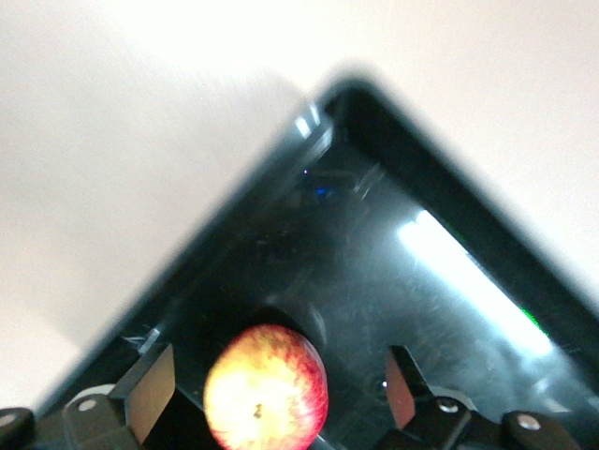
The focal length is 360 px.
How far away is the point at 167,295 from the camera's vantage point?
25.6 centimetres

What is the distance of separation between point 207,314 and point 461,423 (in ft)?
0.652

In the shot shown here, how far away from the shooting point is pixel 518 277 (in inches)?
8.77

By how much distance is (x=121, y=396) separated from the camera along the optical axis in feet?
0.376

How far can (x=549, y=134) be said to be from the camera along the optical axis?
9.12 inches

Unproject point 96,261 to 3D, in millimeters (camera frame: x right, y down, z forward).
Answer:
(-150, 23, 263)

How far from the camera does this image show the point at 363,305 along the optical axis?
0.253 metres

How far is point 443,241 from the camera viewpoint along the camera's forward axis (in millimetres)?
244

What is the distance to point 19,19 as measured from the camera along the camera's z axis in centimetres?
24.4

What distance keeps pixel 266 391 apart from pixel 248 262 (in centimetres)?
8.9

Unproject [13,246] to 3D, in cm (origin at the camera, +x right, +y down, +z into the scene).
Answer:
(-21.4, 1.3, 26.6)

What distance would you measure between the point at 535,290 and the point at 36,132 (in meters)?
0.345

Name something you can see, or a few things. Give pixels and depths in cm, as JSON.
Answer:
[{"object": "apple", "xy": [267, 386], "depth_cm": 19.7}]

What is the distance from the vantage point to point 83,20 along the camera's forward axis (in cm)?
24.1

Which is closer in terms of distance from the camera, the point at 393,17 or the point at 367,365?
the point at 393,17

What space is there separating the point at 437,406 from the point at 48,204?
0.280 meters

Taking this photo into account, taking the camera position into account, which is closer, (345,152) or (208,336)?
(345,152)
